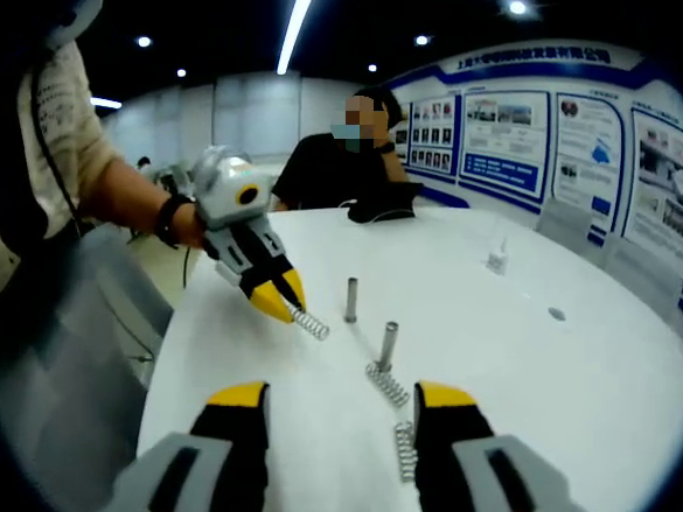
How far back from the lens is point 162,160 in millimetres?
3579

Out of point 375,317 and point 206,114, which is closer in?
point 375,317

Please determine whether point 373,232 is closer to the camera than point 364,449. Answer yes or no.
no

